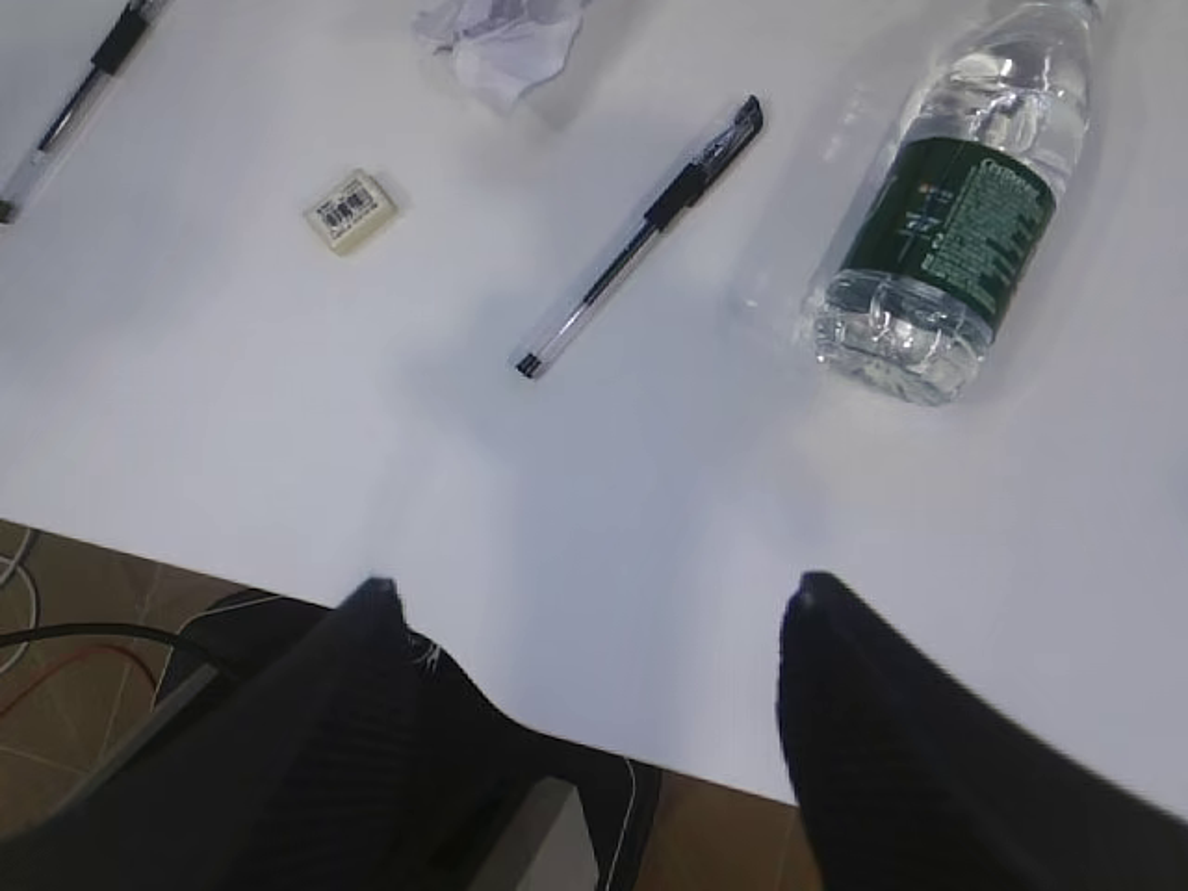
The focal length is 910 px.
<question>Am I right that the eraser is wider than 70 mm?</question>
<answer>No.</answer>
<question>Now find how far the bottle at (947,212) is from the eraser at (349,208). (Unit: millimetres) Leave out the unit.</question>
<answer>238</answer>
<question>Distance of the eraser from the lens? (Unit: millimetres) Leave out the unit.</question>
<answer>389</answer>
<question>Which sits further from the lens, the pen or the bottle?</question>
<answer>pen</answer>
